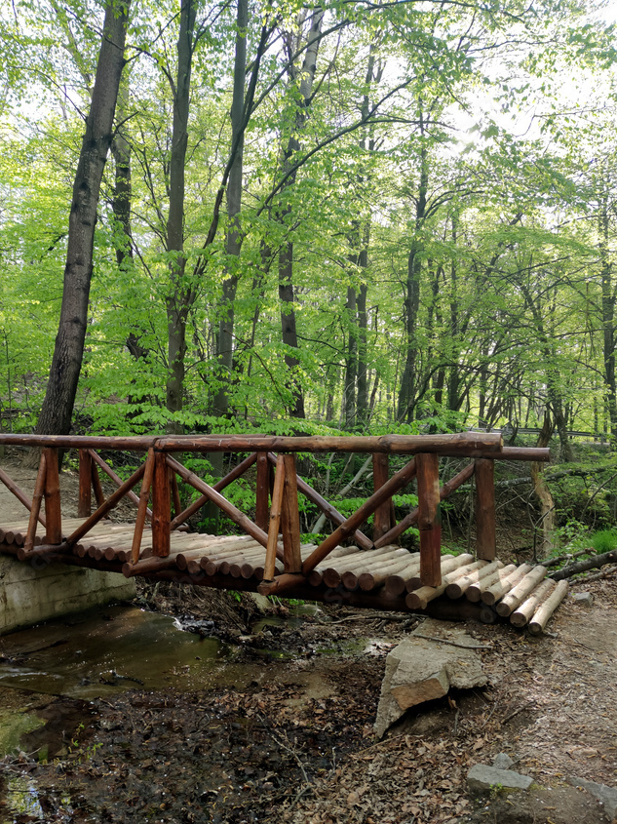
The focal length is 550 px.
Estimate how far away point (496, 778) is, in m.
2.76
